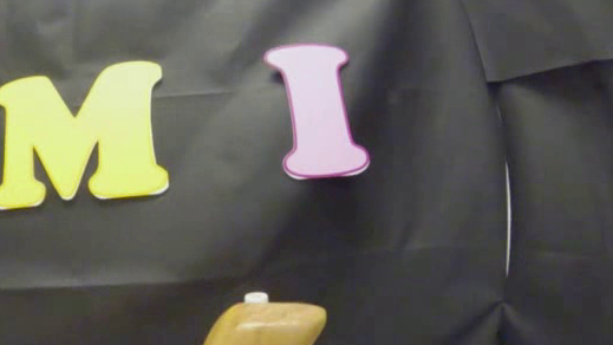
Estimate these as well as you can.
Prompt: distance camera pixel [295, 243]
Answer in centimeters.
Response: It's about 68.9 cm away.

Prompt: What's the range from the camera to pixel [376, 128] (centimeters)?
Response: It's roughly 75.3 cm from the lens.

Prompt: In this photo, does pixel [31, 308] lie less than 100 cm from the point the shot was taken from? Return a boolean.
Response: True

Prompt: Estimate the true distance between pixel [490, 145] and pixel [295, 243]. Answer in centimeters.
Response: approx 51.4 cm

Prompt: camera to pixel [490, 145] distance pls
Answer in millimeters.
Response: 799 mm, roughly.

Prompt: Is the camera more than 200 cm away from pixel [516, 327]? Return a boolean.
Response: False

